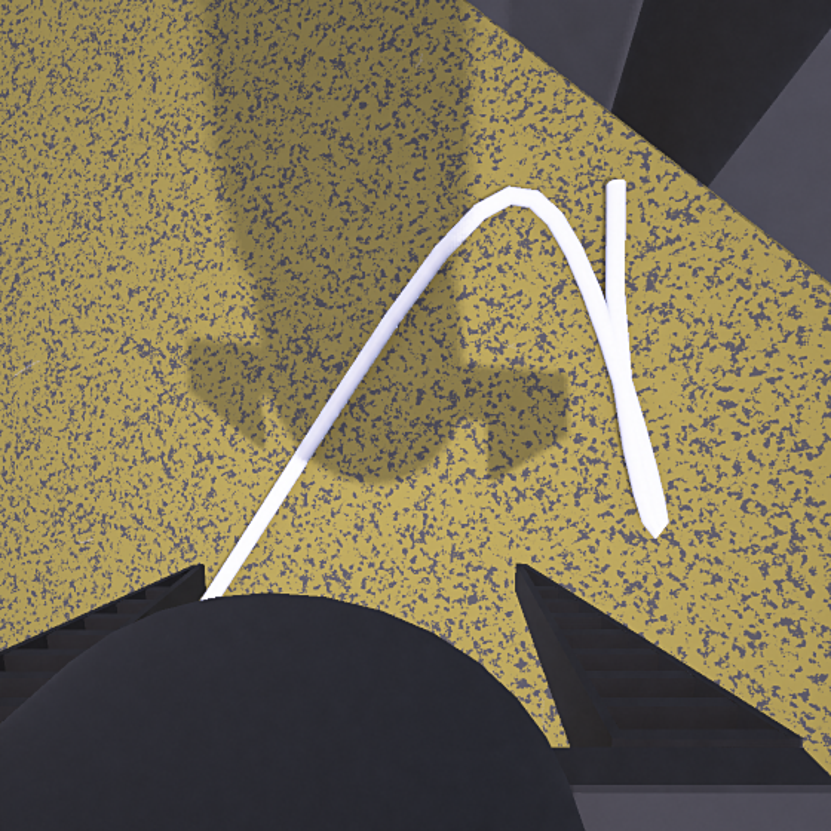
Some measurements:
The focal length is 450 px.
Prompt: Gripper pointing at pixel x=437, y=353 with under 1.7 inches of offset from its axis?
Response: no

Prompt: What lateral offset do the fingertips have to make up to be aligned with pixel x=524, y=475, in inches?
Response: right by 2.1 inches

Prompt: How far is it, along the gripper's heading, from the fingertips to pixel x=511, y=664, in inches?
Response: 1.3 inches

Prompt: How far to the left or right of where the gripper is pointing is pixel x=511, y=664, in inches?
Response: right by 1.9 inches

Prompt: If the gripper moves 4.1 inches in the direction it points, is it still short of pixel x=437, y=353, or not?
Response: no

